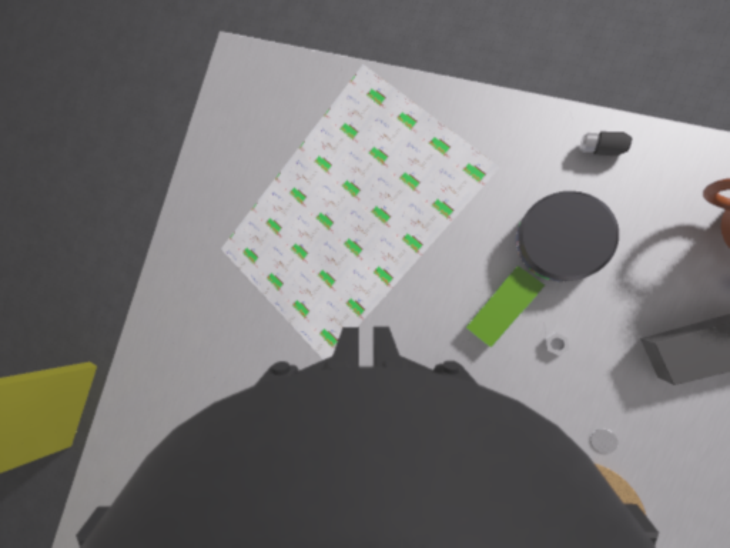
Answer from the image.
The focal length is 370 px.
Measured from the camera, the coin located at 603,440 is fourteen inches away.
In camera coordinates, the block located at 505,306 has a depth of fourteen inches.
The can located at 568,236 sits thirteen inches from the camera.
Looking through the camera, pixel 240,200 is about nineteen inches away.
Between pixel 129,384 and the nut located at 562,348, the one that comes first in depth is the nut located at 562,348.
